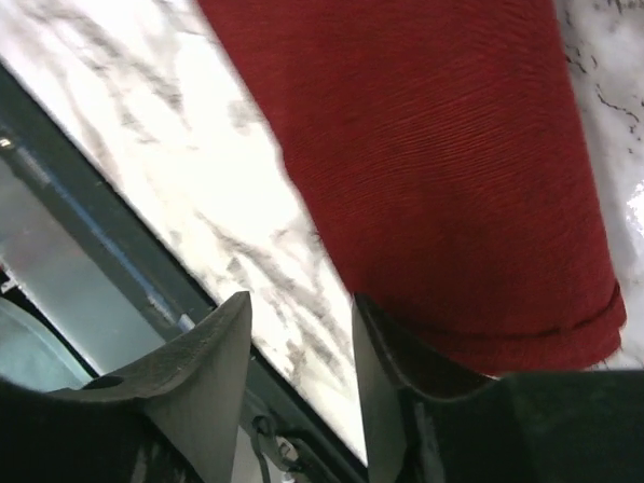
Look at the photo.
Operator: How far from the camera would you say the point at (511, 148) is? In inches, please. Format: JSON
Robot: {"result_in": 3.9}
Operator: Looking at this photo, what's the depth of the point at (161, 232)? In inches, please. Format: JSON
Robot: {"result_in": 10.7}
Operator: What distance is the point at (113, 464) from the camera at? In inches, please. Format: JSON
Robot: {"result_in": 2.1}
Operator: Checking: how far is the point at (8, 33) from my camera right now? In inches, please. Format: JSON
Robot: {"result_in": 9.6}
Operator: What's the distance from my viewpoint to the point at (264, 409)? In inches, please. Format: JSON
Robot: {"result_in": 13.6}
